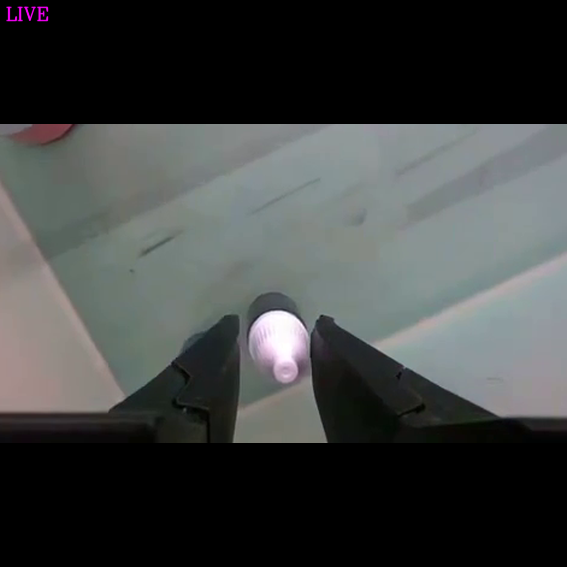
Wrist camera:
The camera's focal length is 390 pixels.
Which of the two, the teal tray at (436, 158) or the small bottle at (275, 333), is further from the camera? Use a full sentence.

Between the small bottle at (275, 333) and the teal tray at (436, 158), the one that lies farther from the camera is the teal tray.

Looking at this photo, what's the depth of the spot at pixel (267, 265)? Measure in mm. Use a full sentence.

The scene depth at the spot at pixel (267, 265) is 139 millimeters.

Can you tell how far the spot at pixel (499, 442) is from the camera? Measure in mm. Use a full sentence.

Relative to the camera, the spot at pixel (499, 442) sits at a depth of 44 millimeters.

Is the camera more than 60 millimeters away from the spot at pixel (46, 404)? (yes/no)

yes

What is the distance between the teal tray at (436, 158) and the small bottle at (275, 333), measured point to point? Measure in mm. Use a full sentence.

The straight-line distance between the teal tray at (436, 158) and the small bottle at (275, 333) is 86 millimeters.

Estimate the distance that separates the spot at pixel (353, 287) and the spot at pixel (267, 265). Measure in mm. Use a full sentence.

Between the spot at pixel (353, 287) and the spot at pixel (267, 265), the distance is 32 millimeters.

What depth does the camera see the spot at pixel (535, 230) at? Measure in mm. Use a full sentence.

The spot at pixel (535, 230) lies at roughly 147 millimeters from the camera.

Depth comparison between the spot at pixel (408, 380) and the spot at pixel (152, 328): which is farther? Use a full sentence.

Of the two, the spot at pixel (408, 380) and the spot at pixel (152, 328), the farther is the spot at pixel (152, 328).

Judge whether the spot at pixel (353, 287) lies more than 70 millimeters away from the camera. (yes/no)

yes

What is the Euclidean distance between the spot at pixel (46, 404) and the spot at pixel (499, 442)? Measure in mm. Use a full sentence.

Measured in 3D, the distance from the spot at pixel (46, 404) to the spot at pixel (499, 442) is 152 millimeters.

